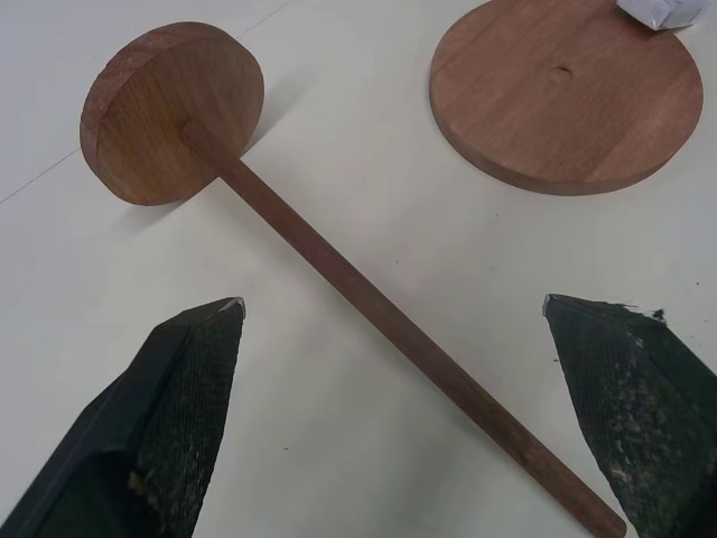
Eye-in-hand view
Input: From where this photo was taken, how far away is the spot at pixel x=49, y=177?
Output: Around 0.256m.
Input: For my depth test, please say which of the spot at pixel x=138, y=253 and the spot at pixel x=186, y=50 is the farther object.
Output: Farther: the spot at pixel x=138, y=253
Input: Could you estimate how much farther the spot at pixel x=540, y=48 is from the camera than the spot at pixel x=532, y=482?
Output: Something like 0.083m.
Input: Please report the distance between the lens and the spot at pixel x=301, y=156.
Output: Roughly 0.244m from the viewpoint.
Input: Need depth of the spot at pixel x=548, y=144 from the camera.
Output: Maybe 0.224m.
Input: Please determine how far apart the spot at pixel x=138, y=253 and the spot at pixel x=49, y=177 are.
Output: 0.084m or so.
